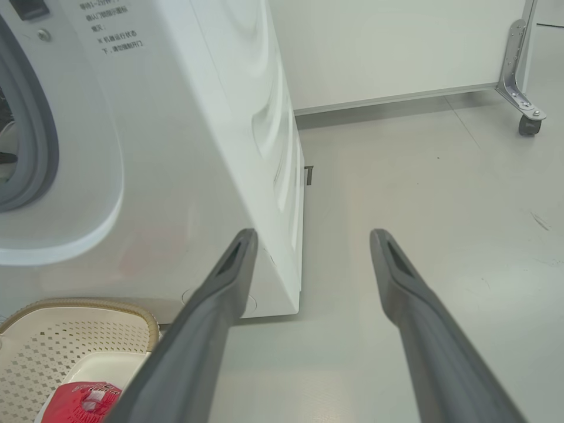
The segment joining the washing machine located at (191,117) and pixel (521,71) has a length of 93 cm.
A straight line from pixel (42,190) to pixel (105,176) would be 8 cm long.
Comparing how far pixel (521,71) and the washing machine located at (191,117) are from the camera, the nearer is the washing machine located at (191,117).
